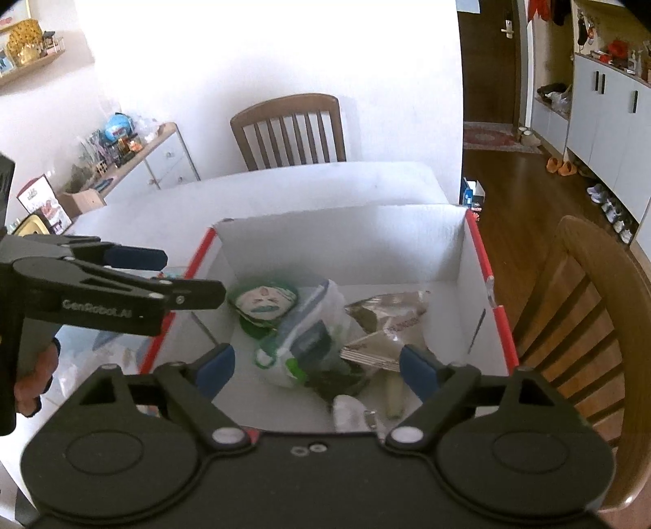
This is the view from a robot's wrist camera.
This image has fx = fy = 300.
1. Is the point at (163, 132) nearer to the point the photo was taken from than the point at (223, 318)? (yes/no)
No.
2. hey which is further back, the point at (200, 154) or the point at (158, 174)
The point at (200, 154).
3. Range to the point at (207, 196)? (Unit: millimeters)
627 millimetres.
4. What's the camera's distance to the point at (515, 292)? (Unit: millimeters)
1158 millimetres.
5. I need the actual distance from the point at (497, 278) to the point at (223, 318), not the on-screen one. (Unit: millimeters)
1296 millimetres.
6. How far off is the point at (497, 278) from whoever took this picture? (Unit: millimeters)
1232 millimetres.
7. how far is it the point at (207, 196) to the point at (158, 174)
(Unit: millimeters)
710 millimetres.
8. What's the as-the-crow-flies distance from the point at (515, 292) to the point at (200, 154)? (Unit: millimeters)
1621 millimetres.
